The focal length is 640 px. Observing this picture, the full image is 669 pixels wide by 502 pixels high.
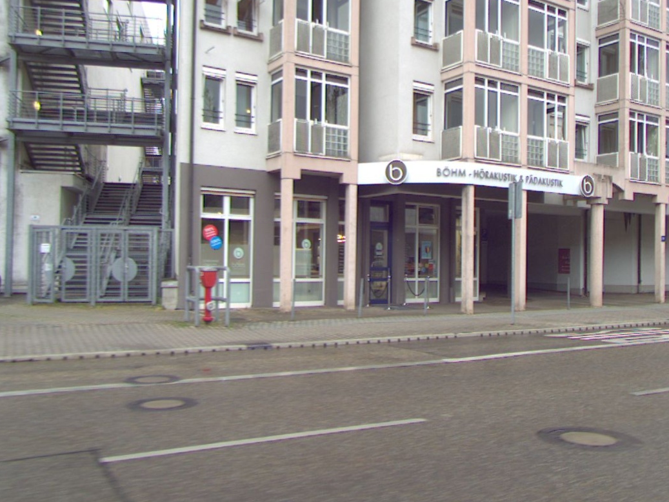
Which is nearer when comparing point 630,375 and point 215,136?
point 630,375

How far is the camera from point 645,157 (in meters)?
23.4

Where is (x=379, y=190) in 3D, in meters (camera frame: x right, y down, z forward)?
(1.36, -1.78, 19.22)

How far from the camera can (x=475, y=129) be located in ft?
61.5

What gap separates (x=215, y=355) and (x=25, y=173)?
55.8ft

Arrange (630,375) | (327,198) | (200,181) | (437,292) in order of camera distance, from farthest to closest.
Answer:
1. (437,292)
2. (327,198)
3. (200,181)
4. (630,375)

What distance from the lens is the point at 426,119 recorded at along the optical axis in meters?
19.5

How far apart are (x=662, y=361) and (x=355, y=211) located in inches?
470

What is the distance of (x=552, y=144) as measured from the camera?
2052cm

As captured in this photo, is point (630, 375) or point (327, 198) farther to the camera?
point (327, 198)

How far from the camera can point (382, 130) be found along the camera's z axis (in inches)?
755

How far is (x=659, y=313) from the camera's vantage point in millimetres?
18591

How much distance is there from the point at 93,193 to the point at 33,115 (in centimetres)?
379

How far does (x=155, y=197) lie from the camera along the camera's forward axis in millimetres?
28299

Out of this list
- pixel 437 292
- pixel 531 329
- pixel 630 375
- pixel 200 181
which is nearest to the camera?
pixel 630 375

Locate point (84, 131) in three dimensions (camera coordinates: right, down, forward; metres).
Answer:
(-9.49, -4.38, 24.25)

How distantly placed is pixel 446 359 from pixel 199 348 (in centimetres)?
444

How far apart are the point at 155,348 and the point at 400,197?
1209cm

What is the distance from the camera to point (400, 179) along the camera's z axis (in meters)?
18.5

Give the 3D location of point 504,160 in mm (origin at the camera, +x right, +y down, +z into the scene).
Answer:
(5172, -2632, 19265)

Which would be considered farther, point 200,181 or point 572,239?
point 572,239

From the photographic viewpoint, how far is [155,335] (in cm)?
1234

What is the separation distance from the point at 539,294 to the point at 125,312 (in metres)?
16.4
